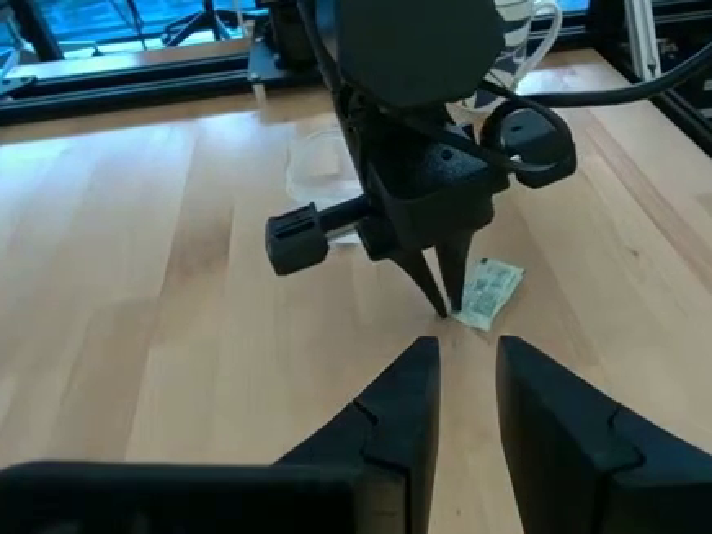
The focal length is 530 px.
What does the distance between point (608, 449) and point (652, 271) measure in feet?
1.152

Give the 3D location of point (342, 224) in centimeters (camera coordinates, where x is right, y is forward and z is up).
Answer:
(-0.7, 30.4, 2.4)

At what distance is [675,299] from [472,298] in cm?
13.7

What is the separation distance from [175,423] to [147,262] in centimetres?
15.7

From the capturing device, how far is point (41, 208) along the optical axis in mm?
504

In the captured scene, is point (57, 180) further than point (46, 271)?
Yes

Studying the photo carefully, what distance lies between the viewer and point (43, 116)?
24.80 inches

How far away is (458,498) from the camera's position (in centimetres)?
26.6

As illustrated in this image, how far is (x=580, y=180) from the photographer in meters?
0.444

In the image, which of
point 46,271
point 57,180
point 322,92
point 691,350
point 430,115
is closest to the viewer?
point 430,115

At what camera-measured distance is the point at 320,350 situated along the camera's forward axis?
345mm

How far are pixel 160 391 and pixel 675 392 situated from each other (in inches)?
12.20

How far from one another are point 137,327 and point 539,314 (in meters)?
0.276

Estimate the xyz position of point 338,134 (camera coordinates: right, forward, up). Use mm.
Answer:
(-16, 536, 133)

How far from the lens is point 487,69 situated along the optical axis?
20.4 cm

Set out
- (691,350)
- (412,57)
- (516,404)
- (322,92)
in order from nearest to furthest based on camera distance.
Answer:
1. (516,404)
2. (412,57)
3. (691,350)
4. (322,92)

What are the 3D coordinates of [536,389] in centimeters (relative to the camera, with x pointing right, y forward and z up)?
(2.7, 7.7, -1.8)

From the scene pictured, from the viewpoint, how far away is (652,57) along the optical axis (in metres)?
0.557

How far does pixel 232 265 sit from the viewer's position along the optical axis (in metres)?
0.415

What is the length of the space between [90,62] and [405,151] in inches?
23.43

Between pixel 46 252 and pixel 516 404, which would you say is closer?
pixel 516 404

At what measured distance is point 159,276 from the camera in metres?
0.416

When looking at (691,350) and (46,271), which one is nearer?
(691,350)
